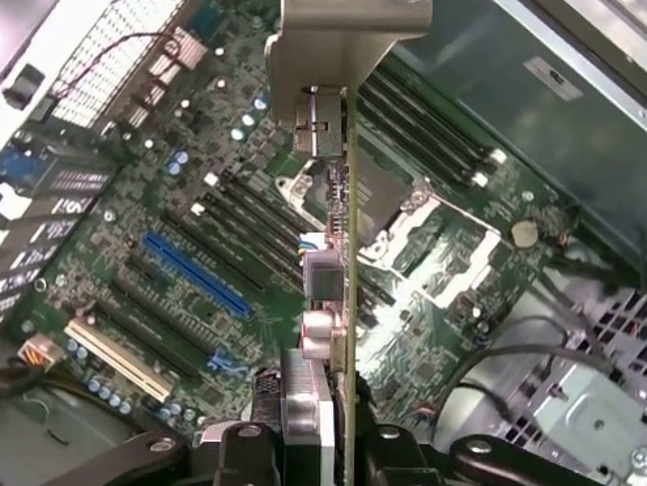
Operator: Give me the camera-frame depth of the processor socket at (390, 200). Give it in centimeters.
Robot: 37.0 centimeters.
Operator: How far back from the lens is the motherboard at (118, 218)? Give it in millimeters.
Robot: 355 millimeters.
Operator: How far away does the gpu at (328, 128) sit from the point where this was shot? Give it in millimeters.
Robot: 118 millimeters.
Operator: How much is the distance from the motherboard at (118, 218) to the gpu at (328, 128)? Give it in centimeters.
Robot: 27.9 centimeters.
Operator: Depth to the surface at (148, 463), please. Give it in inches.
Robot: 3.6 inches.
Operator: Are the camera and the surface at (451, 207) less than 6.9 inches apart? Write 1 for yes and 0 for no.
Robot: 0
